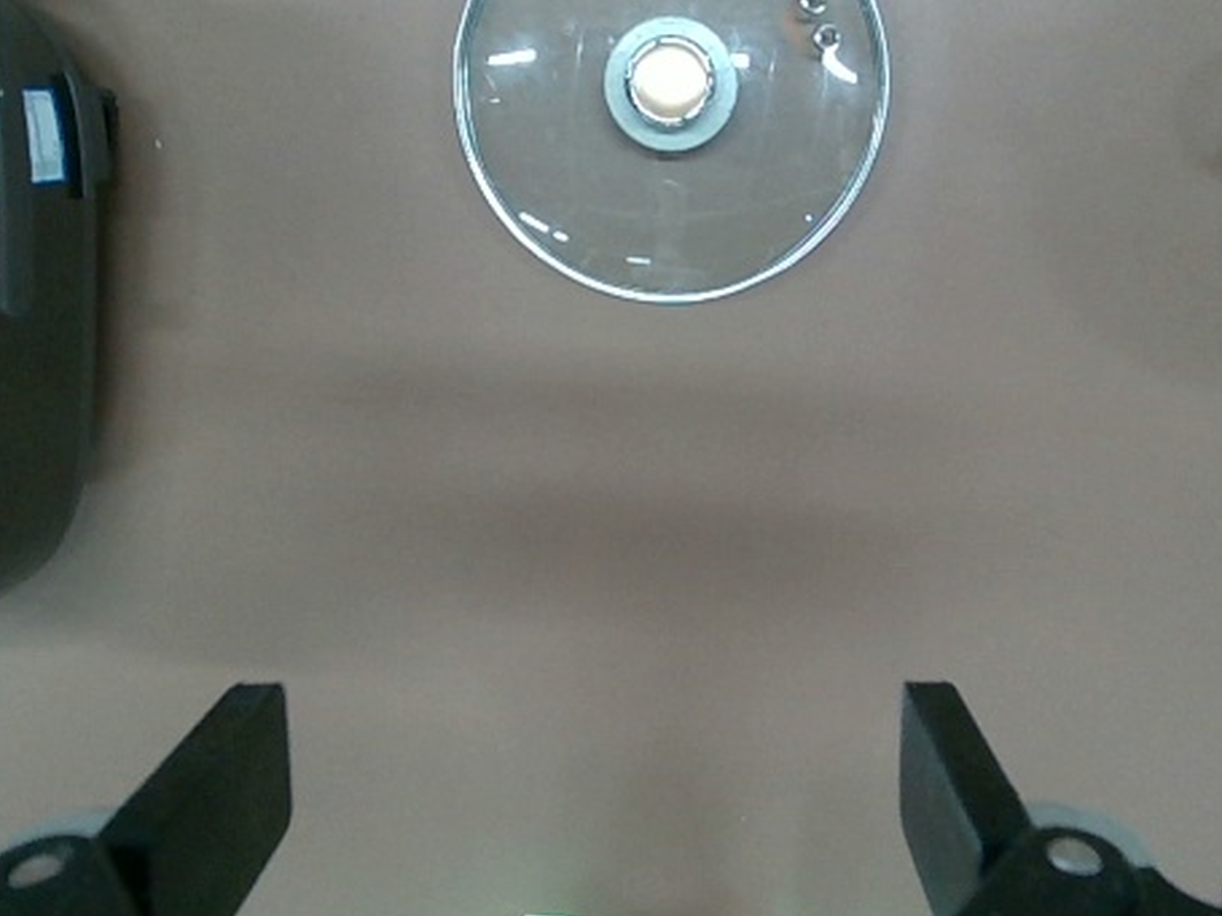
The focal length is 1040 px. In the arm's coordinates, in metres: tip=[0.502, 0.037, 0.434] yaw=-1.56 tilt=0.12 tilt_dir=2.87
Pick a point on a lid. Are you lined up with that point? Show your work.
Lid: pixel (670, 71)
Spot straight below the gripper: (671, 266)
Error right in the image ≈ 0.003 m
Error up in the image ≈ 0.107 m
Image right, in the arm's axes = (cos(yaw), sin(yaw)) = (cos(-1.56), sin(-1.56)) = (0.011, -1.000)
Image up, in the arm's axes = (-sin(yaw), cos(yaw)) = (1.000, 0.011)
Move = error right × image right + error up × image up = 0.003 × (0.011, -1.000) + 0.107 × (1.000, 0.011) = (0.107, -0.002) m
Target = tip + move = (0.502, 0.037) + (0.107, -0.002) = (0.609, 0.035) m
Length of the move = √(0.107² + (-0.002)²) = 0.107 m
Lined up (within 0.02 m)? 0.107 ≥ 0.02, so no
